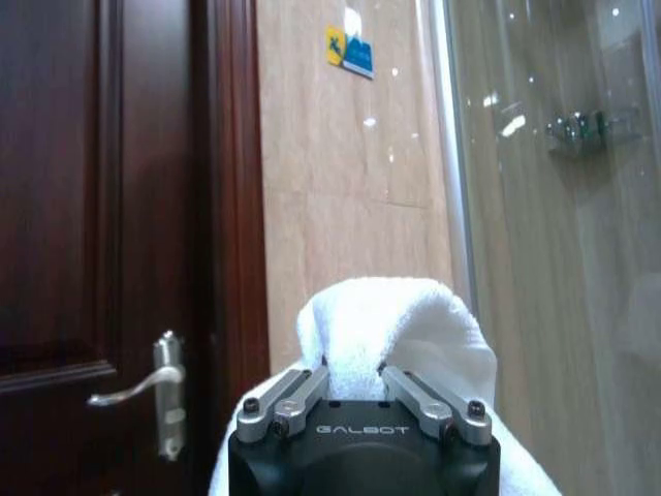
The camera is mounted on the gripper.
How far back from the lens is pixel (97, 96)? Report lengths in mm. I'd estimate 515 mm.
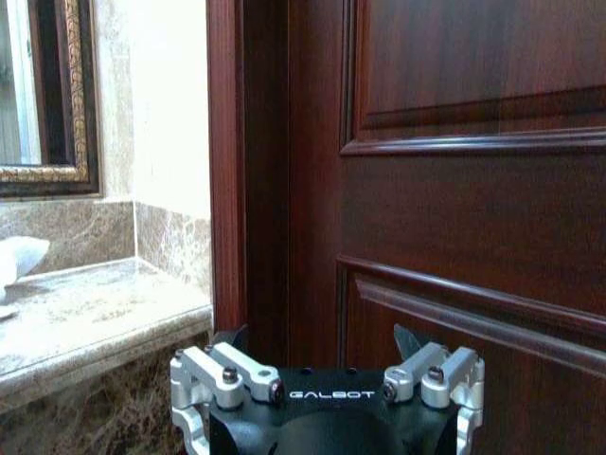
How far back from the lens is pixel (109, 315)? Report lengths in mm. I'd estimate 502 mm.
